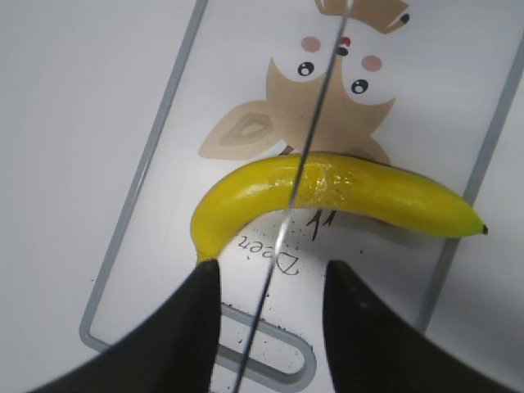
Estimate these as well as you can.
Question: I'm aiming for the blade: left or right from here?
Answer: right

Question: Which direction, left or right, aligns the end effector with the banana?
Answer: right

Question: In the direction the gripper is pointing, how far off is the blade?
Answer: 16.0 centimetres

